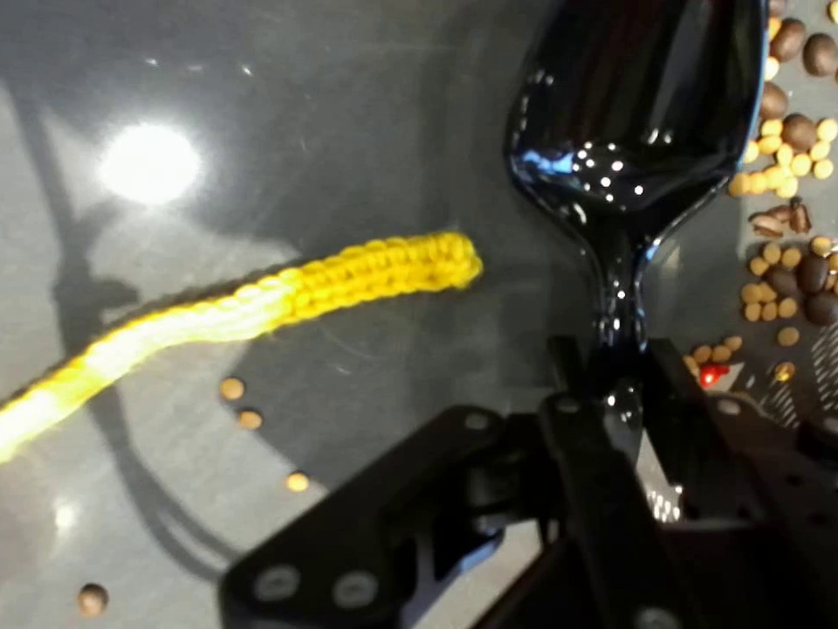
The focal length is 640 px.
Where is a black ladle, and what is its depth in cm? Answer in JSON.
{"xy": [628, 113], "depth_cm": 14.1}
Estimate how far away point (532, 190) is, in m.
0.151
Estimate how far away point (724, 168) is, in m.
0.147
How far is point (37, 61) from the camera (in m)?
0.150
